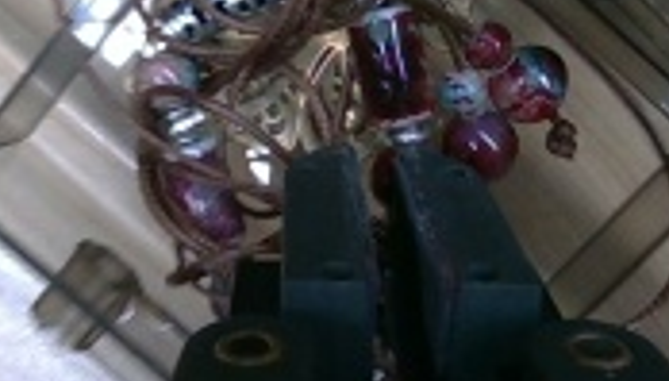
Using depth, how far is the point at column 659, row 379 from the point at column 628, row 178?
a: 8.4 inches b: 5.4 inches c: 3.5 inches d: 13.0 inches
c
Where along the depth axis is the point at column 644, row 198, counting from the camera?
a: 0.8 inches b: 6.0 inches c: 1.5 inches d: 3.0 inches
b
From this vantage point, how far off is the point at column 532, row 336?
a: 1.7 inches b: 2.9 inches
b
What's the straight distance from the point at column 167, row 313 over to the point at column 344, row 232?
a: 1.5 inches b: 5.4 inches c: 2.8 inches d: 0.8 inches
c
Check whether the point at column 167, row 313 lies at a greater depth than the point at column 659, row 379.
a: No b: Yes
b
